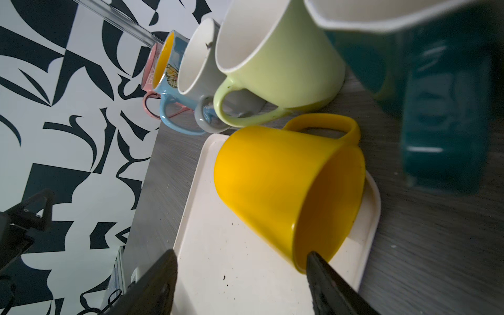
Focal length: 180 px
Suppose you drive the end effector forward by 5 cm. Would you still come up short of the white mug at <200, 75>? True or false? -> True
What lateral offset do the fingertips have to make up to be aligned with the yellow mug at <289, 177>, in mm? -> 25 mm right
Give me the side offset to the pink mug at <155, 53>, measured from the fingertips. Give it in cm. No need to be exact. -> 16 cm left
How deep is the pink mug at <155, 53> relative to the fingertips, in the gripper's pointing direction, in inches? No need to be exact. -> Roughly 11 in
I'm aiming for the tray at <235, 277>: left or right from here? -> Left
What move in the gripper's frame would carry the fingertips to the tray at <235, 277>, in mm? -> 10 mm left, then 129 mm down, then 70 mm forward
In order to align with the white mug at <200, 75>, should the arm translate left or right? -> Left
